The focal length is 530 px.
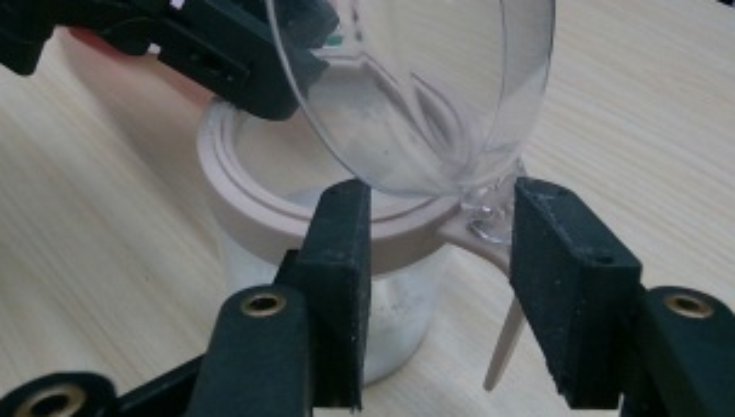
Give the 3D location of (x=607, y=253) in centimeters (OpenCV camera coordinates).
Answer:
(3.4, 0.6, 7.4)

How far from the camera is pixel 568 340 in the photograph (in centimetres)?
7.6

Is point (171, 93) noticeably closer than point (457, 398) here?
No

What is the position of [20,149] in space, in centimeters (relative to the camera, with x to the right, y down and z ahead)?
(-16.6, -2.9, 26.1)

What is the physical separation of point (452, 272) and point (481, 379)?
4.9 centimetres

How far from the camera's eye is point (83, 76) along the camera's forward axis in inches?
11.79

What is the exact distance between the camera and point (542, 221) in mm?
86

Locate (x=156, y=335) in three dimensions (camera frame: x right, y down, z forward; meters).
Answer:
(-0.078, 0.047, 0.203)

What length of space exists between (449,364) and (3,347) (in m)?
0.162

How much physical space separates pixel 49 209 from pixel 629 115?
319 millimetres

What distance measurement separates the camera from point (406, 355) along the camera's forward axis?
0.197 meters

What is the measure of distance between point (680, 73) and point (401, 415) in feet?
1.036

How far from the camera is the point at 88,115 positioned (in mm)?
279

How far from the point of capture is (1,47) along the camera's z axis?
15.3 cm

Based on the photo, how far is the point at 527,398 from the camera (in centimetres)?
19.7

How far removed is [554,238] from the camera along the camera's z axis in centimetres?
8.1

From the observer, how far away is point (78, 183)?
24.9 centimetres

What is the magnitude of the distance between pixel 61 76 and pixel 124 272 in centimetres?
14.5

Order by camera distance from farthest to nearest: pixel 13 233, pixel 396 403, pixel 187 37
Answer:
pixel 13 233, pixel 396 403, pixel 187 37

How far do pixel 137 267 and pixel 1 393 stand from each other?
0.060 metres

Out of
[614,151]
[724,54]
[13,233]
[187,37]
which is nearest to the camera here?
[187,37]

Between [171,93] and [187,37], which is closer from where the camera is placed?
[187,37]

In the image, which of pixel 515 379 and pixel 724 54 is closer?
pixel 515 379
